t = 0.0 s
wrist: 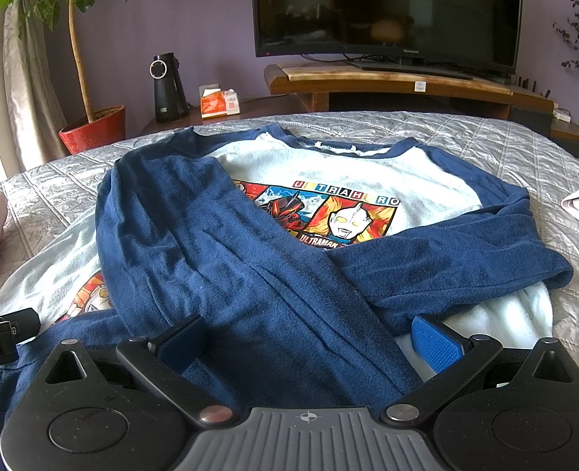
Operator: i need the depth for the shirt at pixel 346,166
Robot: Depth: 0.243m.
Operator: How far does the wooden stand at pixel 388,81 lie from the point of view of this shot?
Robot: Roughly 0.883m.
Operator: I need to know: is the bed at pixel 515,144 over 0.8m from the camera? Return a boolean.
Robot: false
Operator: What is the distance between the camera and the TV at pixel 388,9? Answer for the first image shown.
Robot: 0.844m from the camera.
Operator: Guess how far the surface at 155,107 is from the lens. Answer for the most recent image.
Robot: Approximately 1.094m.
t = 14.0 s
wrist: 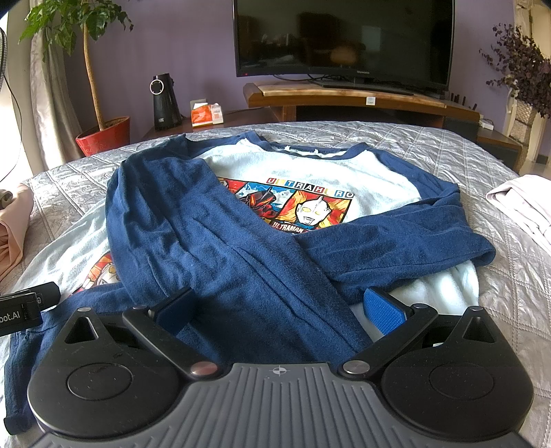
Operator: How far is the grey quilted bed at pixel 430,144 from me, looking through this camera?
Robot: 0.345m.
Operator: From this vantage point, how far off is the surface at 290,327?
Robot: Depth: 0.108m.
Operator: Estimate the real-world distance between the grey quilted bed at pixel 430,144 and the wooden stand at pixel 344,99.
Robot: The distance is about 0.698m.
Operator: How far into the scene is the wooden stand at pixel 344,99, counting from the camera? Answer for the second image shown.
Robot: About 0.901m.
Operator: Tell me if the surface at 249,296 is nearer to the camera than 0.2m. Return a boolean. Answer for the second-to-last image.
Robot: true
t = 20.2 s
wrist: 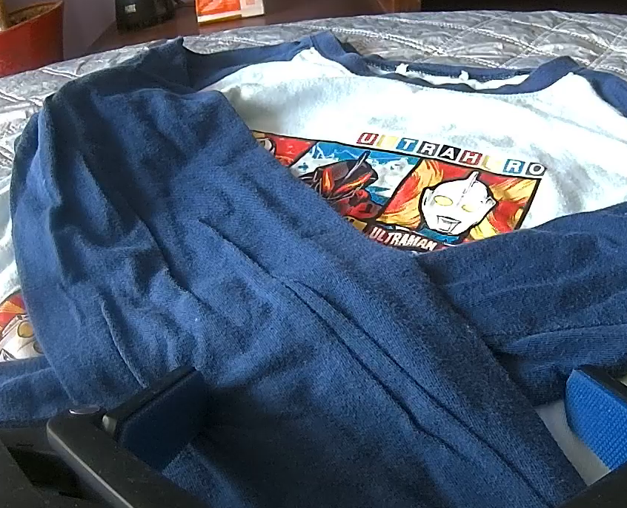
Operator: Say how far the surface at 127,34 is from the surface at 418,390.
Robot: ~1.246m
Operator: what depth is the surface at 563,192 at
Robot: It's about 0.176m away.
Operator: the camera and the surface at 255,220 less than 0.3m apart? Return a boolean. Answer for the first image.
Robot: true
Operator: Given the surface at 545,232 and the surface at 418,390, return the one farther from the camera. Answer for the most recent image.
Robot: I'd go with the surface at 545,232.
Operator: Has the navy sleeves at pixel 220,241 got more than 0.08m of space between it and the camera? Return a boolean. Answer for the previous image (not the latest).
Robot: true
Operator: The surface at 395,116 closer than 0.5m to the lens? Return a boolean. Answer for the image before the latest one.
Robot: false
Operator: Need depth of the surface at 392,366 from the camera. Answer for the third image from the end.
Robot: The surface at 392,366 sits about 0.100m away.
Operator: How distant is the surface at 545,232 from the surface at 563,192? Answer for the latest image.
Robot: Looks like 0.042m.
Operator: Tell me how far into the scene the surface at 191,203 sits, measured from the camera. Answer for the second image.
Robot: Close to 0.189m.
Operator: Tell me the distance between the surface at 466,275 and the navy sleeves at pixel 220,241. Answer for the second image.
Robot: I get 0.183m.
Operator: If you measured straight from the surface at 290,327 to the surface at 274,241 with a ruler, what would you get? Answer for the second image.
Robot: 0.055m or so.
